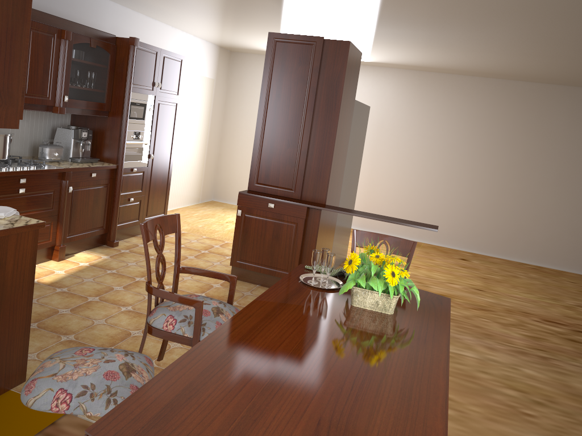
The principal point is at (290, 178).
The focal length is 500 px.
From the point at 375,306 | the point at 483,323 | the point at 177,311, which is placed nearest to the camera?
the point at 375,306

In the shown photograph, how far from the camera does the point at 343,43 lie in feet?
13.8

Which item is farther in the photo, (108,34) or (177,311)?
(108,34)

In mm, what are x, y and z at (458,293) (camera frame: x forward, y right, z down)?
(5066, 1688, 1165)

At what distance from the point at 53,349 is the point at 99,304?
0.71m

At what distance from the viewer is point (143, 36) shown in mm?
5891

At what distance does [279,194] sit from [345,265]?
245 centimetres

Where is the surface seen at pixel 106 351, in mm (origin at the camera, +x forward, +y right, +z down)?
(1697, -623, 588)

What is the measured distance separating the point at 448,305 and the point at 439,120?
17.6 ft

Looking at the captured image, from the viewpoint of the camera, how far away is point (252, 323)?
1.72 metres

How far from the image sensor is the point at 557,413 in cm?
295

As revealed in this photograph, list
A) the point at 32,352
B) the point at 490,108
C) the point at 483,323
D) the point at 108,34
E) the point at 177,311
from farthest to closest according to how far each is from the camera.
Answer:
1. the point at 490,108
2. the point at 108,34
3. the point at 483,323
4. the point at 32,352
5. the point at 177,311

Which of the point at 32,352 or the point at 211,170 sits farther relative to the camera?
the point at 211,170

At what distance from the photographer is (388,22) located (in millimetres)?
4459

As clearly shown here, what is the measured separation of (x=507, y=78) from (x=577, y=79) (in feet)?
2.96

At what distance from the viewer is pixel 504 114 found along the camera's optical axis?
22.7ft

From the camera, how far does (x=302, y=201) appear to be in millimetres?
4318

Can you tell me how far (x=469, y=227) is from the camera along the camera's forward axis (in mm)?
7156

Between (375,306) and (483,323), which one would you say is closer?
(375,306)

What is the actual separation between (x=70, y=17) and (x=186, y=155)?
2839mm

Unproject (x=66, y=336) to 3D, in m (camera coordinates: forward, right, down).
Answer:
(3.01, -1.34, 0.95)

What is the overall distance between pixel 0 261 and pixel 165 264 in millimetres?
711

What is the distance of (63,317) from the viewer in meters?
3.26
